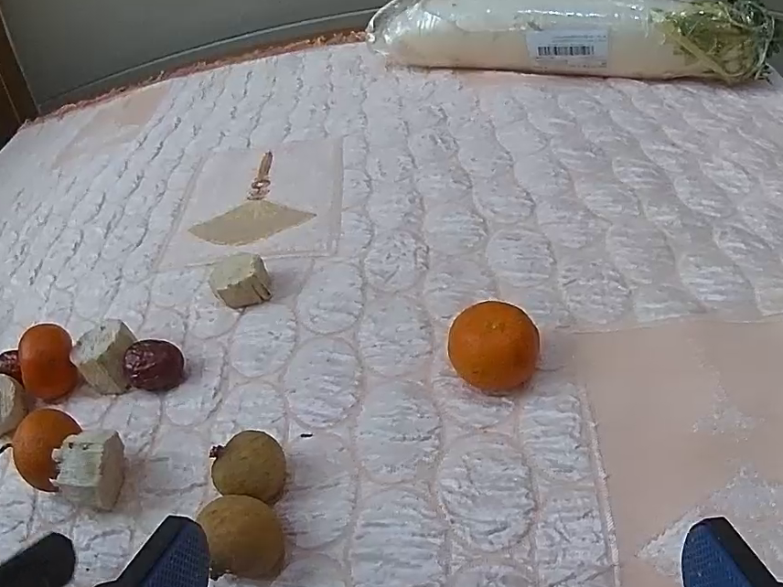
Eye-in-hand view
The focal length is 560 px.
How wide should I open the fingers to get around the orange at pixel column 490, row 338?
3.2 centimetres
